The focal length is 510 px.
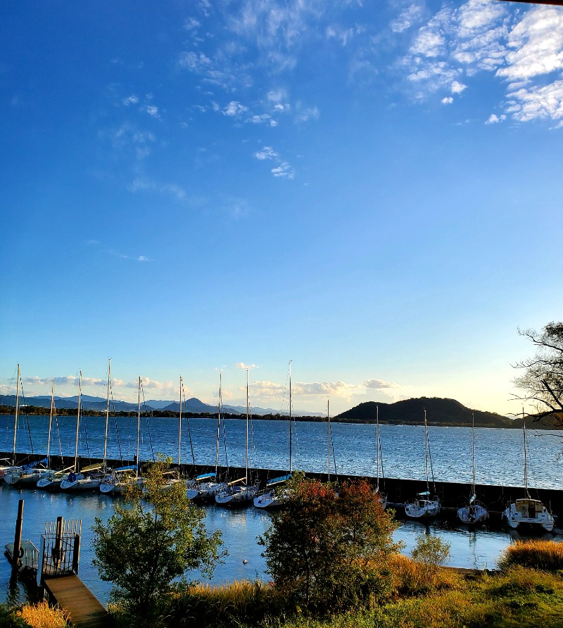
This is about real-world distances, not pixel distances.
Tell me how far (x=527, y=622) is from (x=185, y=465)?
69778 mm

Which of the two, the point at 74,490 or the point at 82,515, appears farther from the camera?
the point at 74,490

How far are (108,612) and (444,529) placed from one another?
37079 millimetres

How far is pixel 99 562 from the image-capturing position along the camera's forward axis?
56.5 ft

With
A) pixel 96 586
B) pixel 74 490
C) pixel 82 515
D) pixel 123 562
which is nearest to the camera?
pixel 123 562

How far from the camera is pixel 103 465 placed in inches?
2837

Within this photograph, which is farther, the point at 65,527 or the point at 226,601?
the point at 65,527

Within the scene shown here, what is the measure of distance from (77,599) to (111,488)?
138 feet

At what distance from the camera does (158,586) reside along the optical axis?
53.8 ft

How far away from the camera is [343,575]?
17500mm

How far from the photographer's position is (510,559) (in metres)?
26.9

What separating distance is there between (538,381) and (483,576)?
31.4 feet

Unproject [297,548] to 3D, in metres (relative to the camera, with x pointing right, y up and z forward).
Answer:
(0.56, -8.29, 17.92)

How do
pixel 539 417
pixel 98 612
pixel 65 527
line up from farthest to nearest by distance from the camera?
pixel 65 527
pixel 539 417
pixel 98 612

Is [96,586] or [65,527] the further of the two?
[65,527]

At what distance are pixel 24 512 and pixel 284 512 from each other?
138 ft

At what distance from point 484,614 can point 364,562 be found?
403 cm

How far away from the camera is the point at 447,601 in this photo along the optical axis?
18281 mm

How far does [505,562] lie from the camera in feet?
86.8

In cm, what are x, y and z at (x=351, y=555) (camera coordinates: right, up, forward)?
(246, -846, 1775)

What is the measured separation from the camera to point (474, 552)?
129 feet

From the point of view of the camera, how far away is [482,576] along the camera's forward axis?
24.0 meters

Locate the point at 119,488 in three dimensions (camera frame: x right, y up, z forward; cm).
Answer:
(-1881, -2037, 5894)
